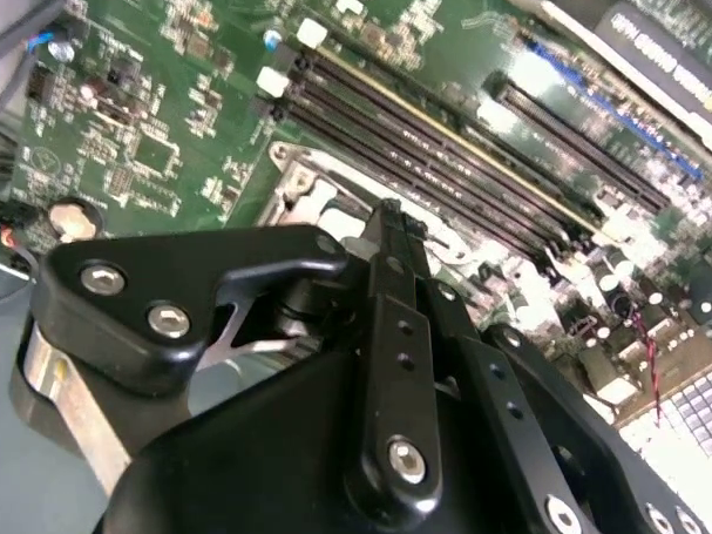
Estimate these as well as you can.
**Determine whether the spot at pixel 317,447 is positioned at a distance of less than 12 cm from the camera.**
yes

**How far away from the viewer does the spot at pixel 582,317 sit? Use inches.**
The camera sees the spot at pixel 582,317 at a depth of 9.1 in.

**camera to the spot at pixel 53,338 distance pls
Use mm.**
Measured from the camera, the spot at pixel 53,338 is 70 mm away.

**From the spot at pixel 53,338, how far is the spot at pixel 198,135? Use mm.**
Measured in 3D, the distance from the spot at pixel 53,338 to the spot at pixel 198,135 is 137 mm.

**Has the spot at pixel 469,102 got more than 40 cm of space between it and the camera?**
no

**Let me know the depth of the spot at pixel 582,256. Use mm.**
Along the camera's viewing axis, the spot at pixel 582,256 is 203 mm out.

